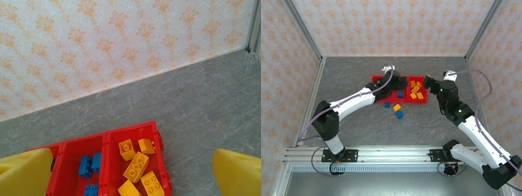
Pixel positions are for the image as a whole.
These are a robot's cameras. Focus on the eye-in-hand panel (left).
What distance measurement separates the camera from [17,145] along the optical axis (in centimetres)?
57.8

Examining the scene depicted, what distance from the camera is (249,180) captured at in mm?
66

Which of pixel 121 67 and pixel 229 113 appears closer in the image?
pixel 229 113

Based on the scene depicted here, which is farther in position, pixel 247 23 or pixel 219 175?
pixel 247 23

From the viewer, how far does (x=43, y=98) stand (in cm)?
67.7

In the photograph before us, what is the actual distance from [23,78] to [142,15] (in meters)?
0.498

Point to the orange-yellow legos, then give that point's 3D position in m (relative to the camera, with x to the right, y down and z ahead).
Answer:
(140,165), at (0.020, 0.158, 0.364)

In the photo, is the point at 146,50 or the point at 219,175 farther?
the point at 146,50

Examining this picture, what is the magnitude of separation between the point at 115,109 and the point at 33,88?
0.367 m

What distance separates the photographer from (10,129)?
0.655 m

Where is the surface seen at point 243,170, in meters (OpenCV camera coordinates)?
(0.049, 0.032, 0.069)

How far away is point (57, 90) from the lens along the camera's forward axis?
0.655 meters

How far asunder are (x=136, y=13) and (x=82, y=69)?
0.278 metres

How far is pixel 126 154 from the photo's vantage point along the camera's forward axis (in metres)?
0.375

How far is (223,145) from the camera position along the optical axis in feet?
1.172

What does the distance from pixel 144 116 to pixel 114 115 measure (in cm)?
10.3

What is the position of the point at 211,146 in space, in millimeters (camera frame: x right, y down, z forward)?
(183, 114, 364)

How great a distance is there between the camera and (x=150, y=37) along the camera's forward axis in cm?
53.5
